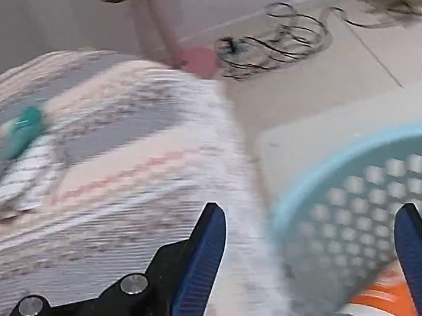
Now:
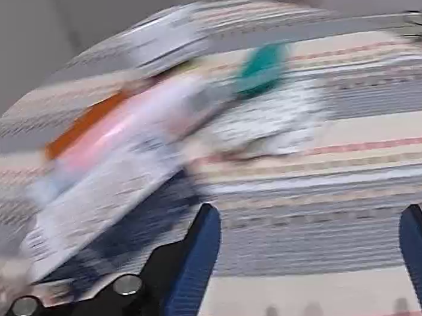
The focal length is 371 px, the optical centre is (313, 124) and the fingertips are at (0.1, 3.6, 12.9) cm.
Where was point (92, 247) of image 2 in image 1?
out of view
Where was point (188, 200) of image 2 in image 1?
out of view
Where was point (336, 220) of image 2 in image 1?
[59, 264]
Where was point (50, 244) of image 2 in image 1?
out of view
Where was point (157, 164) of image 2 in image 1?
out of view
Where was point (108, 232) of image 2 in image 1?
out of view
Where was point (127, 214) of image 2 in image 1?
out of view
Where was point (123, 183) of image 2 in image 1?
out of view
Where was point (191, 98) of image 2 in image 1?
out of view
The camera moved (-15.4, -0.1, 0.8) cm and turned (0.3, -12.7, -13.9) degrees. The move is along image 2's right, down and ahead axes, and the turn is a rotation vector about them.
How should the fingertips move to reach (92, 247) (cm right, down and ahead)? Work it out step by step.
Same point in image 1: out of view, so can't triangulate
Depth ≈ 18.1 cm
Right of the camera ≈ -13.1 cm
Down from the camera ≈ 7.3 cm
From the fingertips = (right, down, depth) - fingertips = (-13.1, 7.3, 18.1) - (0.1, 3.6, 12.9) = (-13.2, 3.7, 5.2) cm
If I closed now, would that point be between the fingertips? no
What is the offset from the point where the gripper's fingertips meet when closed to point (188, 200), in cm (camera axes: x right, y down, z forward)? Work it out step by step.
Same point in image 1: out of view, so can't triangulate
Depth ≈ 22.6 cm
Right of the camera ≈ -8.1 cm
Down from the camera ≈ 4.9 cm
From the fingertips = (right, down, depth) - fingertips = (-8.1, 4.9, 22.6) - (0.1, 3.6, 12.9) = (-8.2, 1.3, 9.7) cm
If I closed now, would that point be between the fingertips? no
